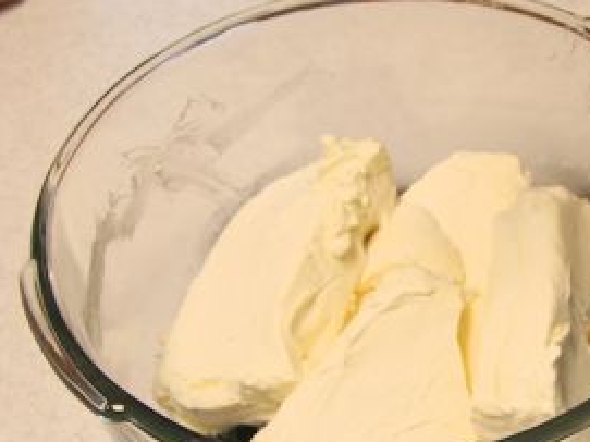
Measure the straight-line distance from the white cream cheese seen at (410, 342) to the glass bowl handle seen at (57, 351). Answer: 112 mm
Measure the straight-line distance from the surface at (62, 51) to the surface at (358, 345). Answer: 312 mm
Measure the straight-line distance from the surface at (434, 123) to the surface at (456, 345). Answer: 157 mm
How far back from the lens is the glass bowl handle seen at (57, 351)? Answer: 571 mm
Estimate the camera's range to the white cream cheese seen at (410, 342). Answer: 601 mm
Of the surface at (456, 345) and the surface at (434, 123), which one is farther from the camera? Answer: the surface at (434, 123)
Which sits in front relative to the camera, the surface at (62, 51) or the surface at (358, 345)? Answer: the surface at (358, 345)
